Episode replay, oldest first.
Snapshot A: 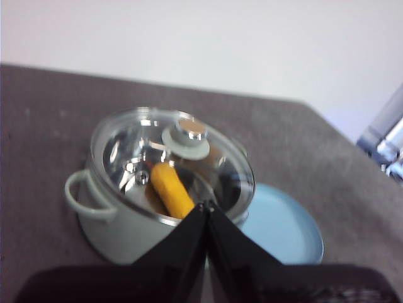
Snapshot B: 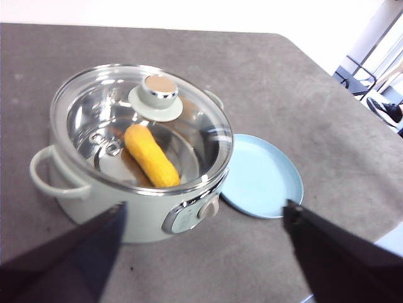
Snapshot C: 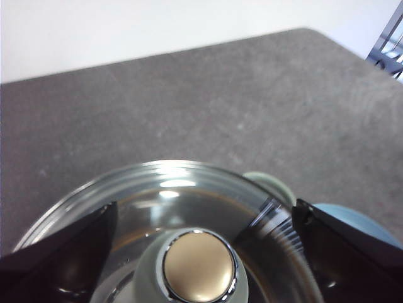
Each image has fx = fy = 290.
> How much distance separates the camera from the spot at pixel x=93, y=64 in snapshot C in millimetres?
Approx. 595 millimetres
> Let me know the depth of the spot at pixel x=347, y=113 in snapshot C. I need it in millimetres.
Approx. 629 millimetres
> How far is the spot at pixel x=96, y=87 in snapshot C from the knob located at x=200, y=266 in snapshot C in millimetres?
Approx. 481 millimetres
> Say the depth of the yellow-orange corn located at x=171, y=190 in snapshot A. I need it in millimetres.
Approx. 431 millimetres
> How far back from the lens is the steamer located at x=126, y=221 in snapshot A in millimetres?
Approx. 322 millimetres
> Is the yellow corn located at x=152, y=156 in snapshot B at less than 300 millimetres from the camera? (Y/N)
N
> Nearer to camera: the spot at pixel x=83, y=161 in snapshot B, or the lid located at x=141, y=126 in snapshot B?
The spot at pixel x=83, y=161 in snapshot B
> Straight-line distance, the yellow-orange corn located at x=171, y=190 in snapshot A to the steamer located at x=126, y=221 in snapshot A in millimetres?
Approx. 116 millimetres
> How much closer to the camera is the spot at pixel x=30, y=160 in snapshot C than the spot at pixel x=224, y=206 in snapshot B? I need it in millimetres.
78 millimetres
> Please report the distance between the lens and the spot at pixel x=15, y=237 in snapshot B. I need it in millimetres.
Approx. 368 millimetres
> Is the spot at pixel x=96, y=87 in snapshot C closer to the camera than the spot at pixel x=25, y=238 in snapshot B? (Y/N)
N
